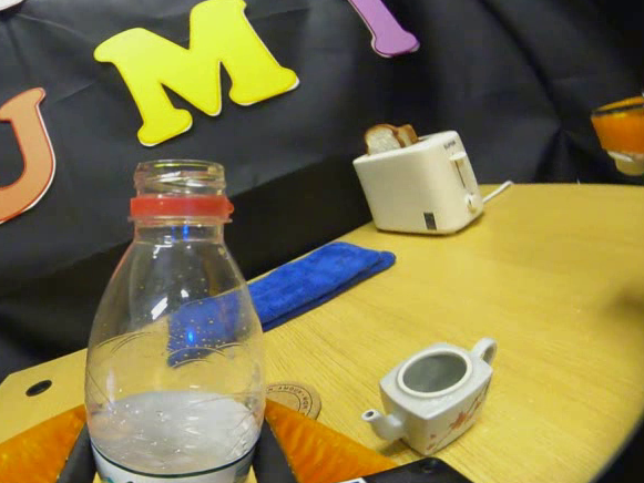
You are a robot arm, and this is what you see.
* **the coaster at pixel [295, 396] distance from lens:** 28.2 centimeters.
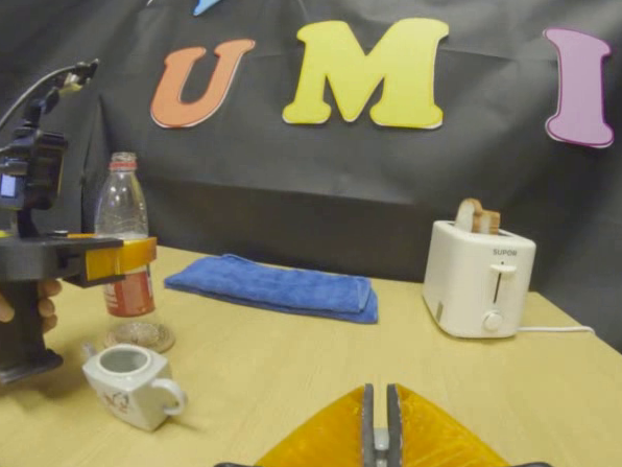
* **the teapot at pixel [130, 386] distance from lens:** 18.9 centimeters.
